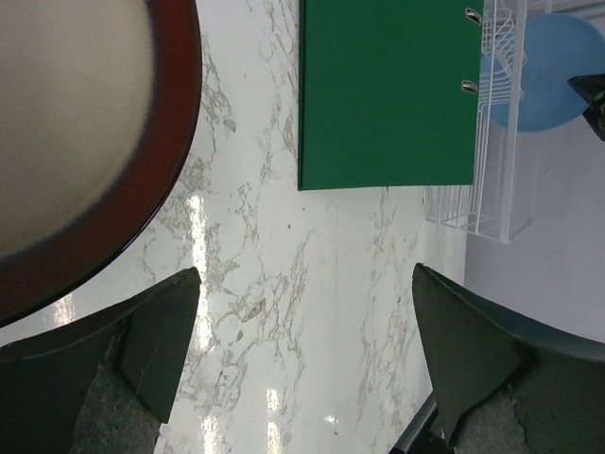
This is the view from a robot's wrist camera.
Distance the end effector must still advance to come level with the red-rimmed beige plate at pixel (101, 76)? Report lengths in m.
Something like 0.065 m.
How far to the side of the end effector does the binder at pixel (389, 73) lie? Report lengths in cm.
From here, 8.1 cm to the right.
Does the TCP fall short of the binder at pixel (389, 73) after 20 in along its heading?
no
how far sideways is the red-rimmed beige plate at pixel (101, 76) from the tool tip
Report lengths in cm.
Close to 8.4 cm to the left.
